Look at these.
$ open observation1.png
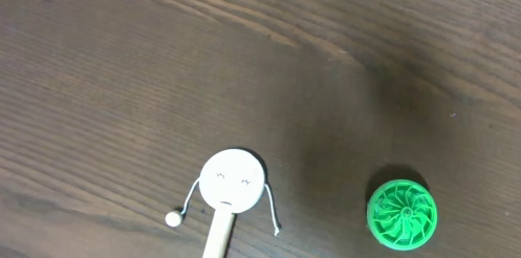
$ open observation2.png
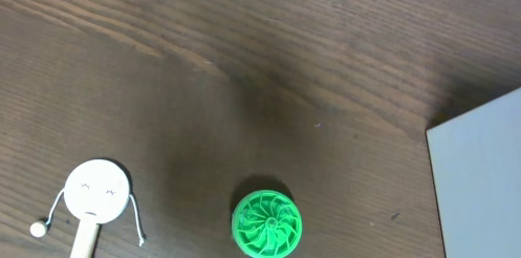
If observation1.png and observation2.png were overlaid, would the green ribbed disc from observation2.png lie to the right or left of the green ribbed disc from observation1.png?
left
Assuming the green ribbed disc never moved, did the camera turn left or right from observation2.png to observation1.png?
left
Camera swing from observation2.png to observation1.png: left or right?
left
